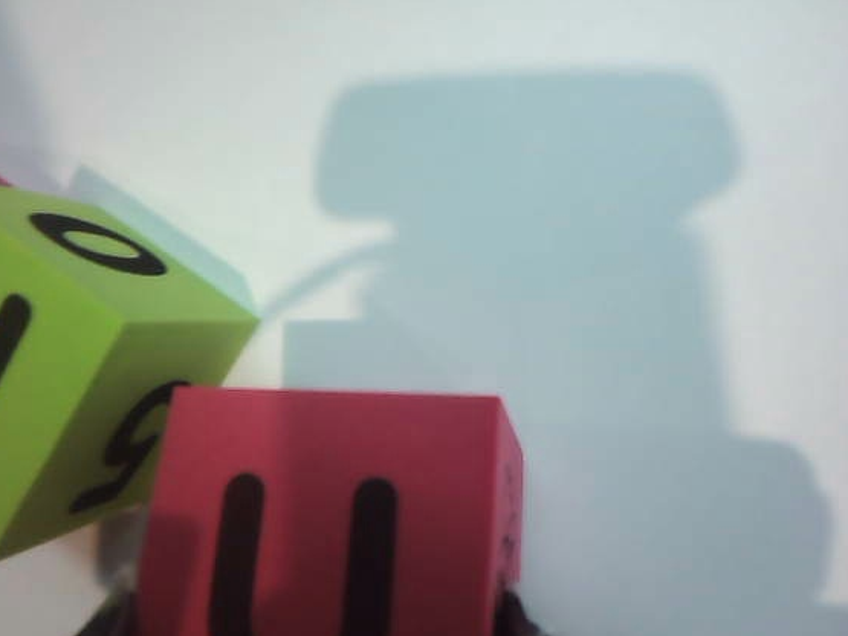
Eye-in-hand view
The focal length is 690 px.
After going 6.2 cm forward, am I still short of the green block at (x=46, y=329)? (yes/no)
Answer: No.
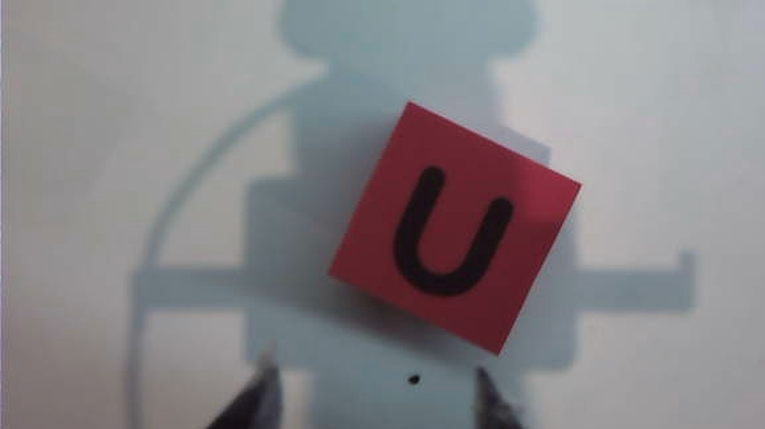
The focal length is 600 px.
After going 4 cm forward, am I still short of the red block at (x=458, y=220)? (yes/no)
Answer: Yes.
